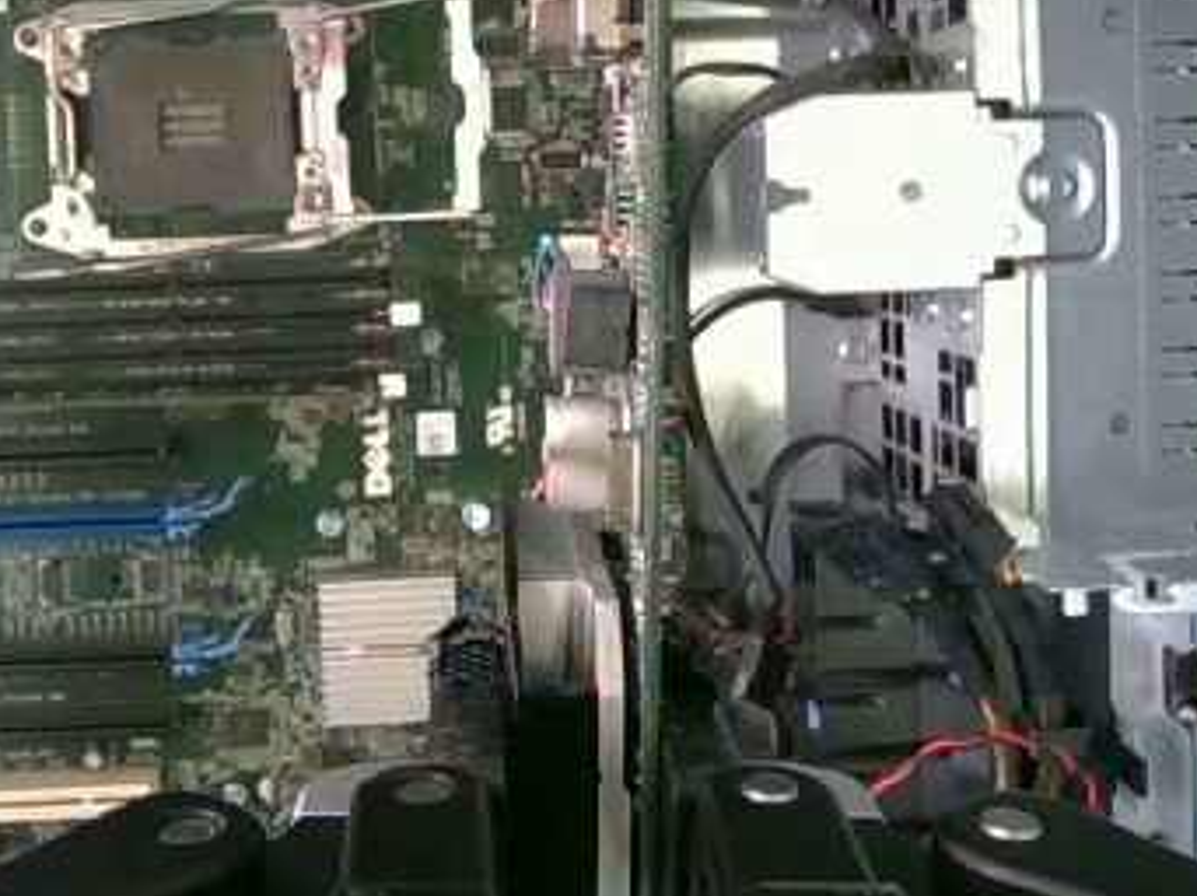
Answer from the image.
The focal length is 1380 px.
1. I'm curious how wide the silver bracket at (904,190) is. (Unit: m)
0.049 meters.
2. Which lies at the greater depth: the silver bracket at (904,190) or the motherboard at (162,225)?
The motherboard.
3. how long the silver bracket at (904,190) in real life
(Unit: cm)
8.3 centimeters.
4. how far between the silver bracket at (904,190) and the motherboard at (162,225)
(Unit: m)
0.211 meters.
